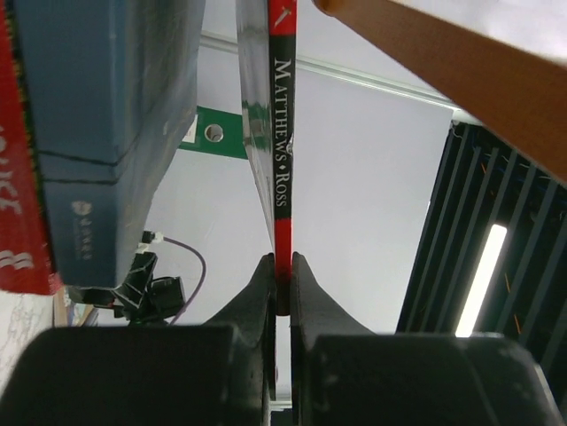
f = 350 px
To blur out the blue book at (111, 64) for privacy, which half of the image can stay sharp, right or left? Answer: Right.
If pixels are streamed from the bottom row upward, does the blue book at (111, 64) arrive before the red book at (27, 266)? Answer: No.
